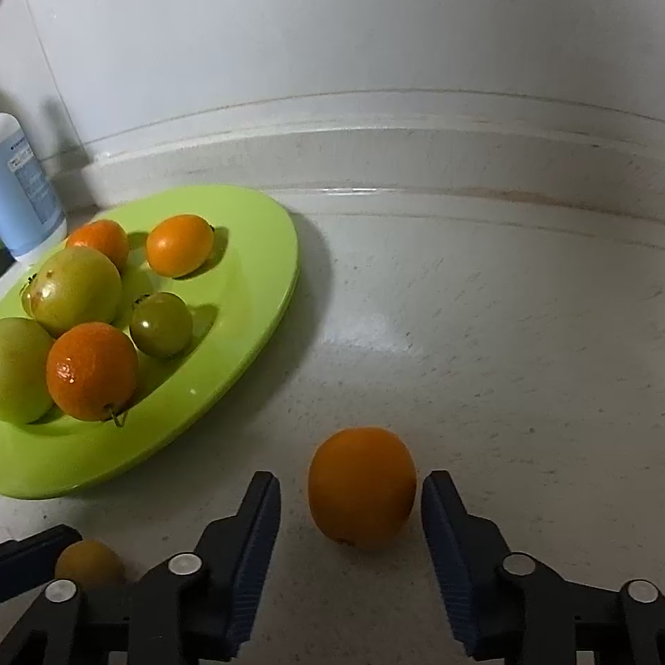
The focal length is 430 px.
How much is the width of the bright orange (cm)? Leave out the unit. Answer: 3.0
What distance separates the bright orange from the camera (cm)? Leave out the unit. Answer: 11.0
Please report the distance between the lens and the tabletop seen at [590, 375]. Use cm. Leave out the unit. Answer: 15.1
